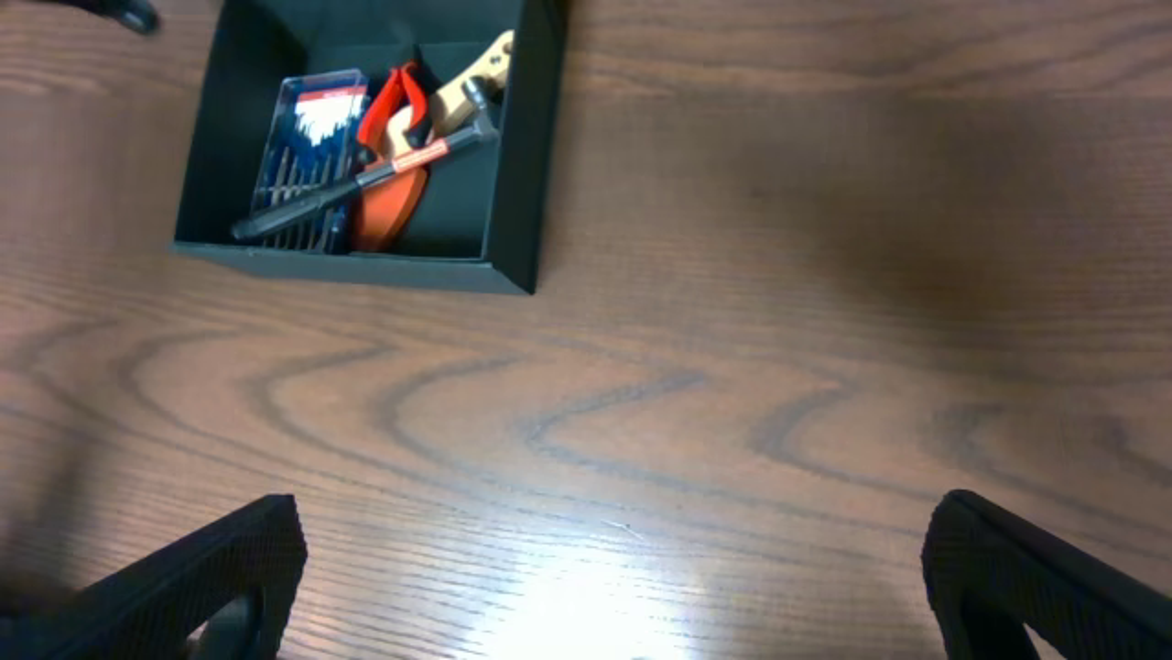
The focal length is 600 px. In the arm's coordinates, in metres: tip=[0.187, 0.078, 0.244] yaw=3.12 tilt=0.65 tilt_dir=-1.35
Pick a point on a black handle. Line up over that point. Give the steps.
Black handle: at (295, 211)
Where the gripper would land: (663, 477)
Gap right in the image ≈ -0.213 m
Gap up in the image ≈ 0.154 m
Image right, in the arm's axes = (cos(yaw), sin(yaw)) = (cos(3.12), sin(3.12)) = (-1.000, 0.022)
Image up, in the arm's axes = (-sin(yaw), cos(yaw)) = (-0.022, -1.000)
Move = gap right · image right + gap up · image up = -0.213 · (-1.000, 0.022) + 0.154 · (-0.022, -1.000) = (0.210, -0.159) m
Target = tip + move = (0.187, 0.078) + (0.210, -0.159) = (0.397, -0.081) m
Length of the move = √(0.210² + (-0.159)²) = 0.263 m
Already lined up (within 0.02 m)? 0.263 ≥ 0.02, so no
